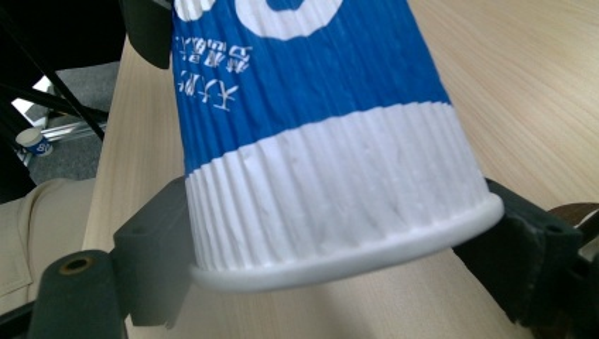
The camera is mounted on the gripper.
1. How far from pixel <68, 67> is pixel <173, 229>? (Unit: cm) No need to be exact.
Estimated: 172 cm.
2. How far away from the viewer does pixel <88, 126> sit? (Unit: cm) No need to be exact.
Approximately 125 cm.
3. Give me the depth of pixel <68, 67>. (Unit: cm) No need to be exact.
Pixel <68, 67> sits about 137 cm away.
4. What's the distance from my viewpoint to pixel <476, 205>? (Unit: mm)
Pixel <476, 205> sits about 60 mm away.
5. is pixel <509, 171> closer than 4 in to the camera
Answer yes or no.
no
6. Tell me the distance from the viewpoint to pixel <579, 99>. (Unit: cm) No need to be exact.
Around 25 cm.
